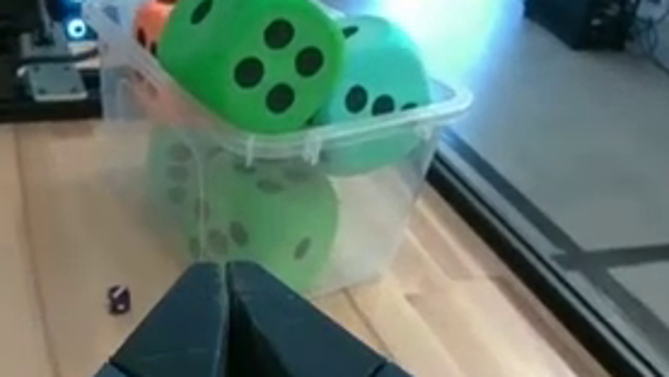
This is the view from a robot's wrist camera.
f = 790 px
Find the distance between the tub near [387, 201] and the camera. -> ~54.2 cm
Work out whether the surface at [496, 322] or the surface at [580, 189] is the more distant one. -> the surface at [580, 189]
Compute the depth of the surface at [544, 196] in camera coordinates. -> ~249.2 cm
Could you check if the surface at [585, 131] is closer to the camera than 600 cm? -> yes
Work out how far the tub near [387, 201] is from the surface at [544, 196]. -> ~203.0 cm
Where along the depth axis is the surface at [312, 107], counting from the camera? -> ~44.3 cm
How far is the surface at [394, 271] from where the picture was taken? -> ~60.4 cm
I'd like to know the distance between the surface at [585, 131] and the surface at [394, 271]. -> ~246.1 cm
